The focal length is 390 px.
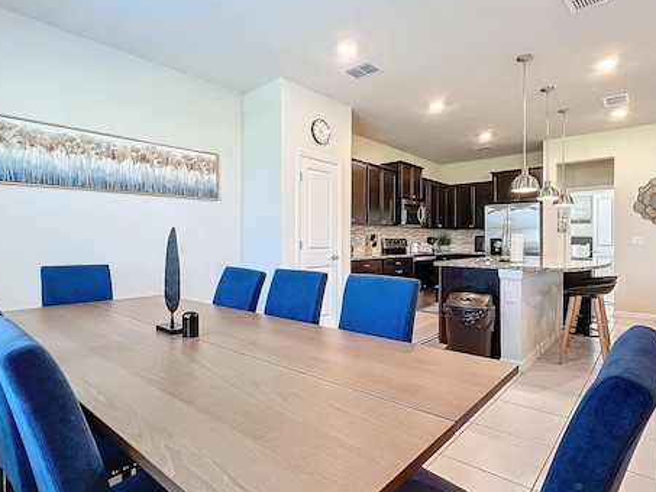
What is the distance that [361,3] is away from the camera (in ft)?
8.79

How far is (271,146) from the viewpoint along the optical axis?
4.10 meters

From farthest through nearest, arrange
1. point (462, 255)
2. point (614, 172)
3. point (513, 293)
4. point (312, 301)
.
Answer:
1. point (462, 255)
2. point (614, 172)
3. point (513, 293)
4. point (312, 301)

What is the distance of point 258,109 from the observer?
4266mm

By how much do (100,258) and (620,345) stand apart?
367 cm

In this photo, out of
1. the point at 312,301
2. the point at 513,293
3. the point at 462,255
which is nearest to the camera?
the point at 312,301

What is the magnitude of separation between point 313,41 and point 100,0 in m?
1.53

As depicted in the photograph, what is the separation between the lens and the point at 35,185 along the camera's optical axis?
3.10 m

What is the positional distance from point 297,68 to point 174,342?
2.97 m

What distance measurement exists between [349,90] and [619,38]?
8.02 ft

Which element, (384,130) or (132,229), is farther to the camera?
(384,130)

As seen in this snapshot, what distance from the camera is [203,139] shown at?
4.11 m

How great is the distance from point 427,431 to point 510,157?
7.51 meters

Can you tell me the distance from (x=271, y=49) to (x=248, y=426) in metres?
3.27

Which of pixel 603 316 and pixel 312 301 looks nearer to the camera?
pixel 312 301

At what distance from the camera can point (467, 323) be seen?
338cm

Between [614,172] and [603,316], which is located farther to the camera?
[614,172]

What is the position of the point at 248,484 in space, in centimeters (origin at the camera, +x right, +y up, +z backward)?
(-14, -42, -71)

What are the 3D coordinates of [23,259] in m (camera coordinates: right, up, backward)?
(-2.25, -0.10, -3.05)

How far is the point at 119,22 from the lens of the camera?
3.06 m

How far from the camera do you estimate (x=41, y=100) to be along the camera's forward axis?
3124 millimetres

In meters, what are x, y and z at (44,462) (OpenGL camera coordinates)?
(-0.50, -0.38, -0.73)

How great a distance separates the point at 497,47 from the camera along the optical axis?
3.18 meters
